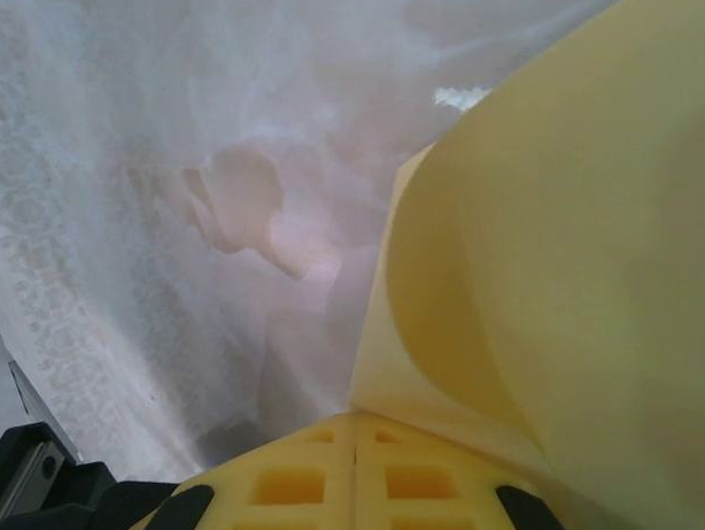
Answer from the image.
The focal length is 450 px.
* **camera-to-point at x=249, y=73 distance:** 86 millimetres.
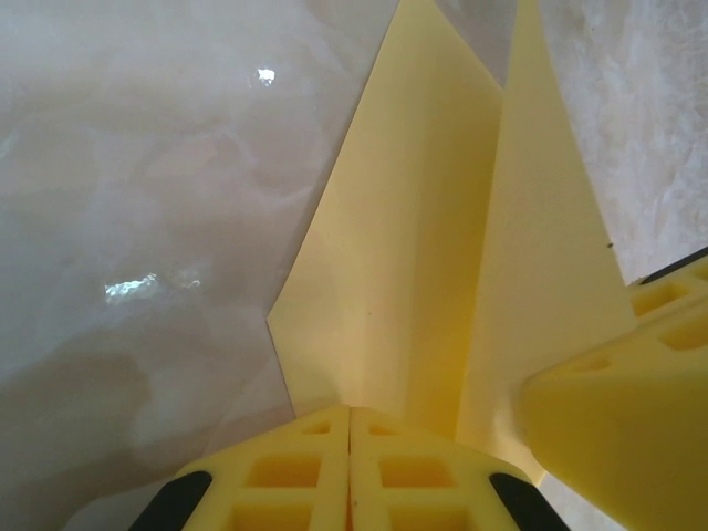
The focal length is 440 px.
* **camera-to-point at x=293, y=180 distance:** 91 millimetres.
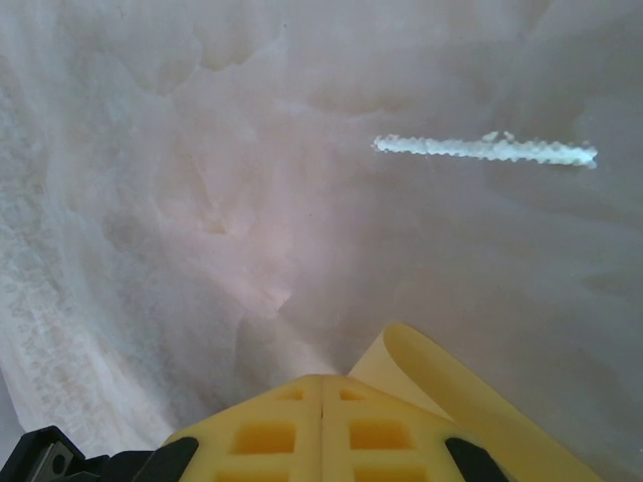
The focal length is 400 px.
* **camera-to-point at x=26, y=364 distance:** 363 millimetres.
